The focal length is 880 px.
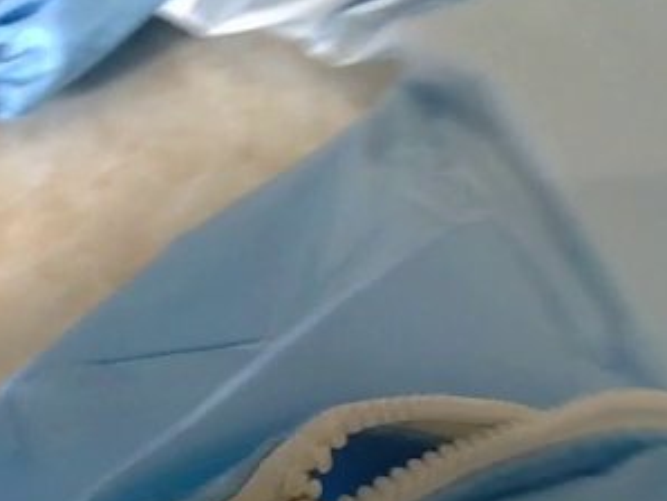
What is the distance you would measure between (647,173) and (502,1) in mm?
105

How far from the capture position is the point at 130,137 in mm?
471

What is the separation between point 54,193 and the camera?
18.39 inches

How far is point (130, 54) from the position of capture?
50.3 centimetres

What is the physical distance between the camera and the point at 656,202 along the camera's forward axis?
0.311m

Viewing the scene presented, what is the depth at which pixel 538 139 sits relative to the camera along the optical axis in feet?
1.097

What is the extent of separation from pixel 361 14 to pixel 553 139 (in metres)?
0.127

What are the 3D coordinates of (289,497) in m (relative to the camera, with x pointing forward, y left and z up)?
(0.093, 0.005, -0.027)

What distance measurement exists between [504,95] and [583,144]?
0.039 m

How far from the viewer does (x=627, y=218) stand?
0.312 metres

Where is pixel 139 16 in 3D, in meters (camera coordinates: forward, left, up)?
(0.455, 0.097, 0.117)

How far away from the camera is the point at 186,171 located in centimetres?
44.8

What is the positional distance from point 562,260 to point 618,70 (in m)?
0.081

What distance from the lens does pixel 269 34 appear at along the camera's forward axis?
0.479m

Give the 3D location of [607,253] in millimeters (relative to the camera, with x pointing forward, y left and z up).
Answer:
(312, -98, -1)

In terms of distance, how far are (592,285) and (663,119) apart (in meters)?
0.068

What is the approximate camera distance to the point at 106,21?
1.493 feet
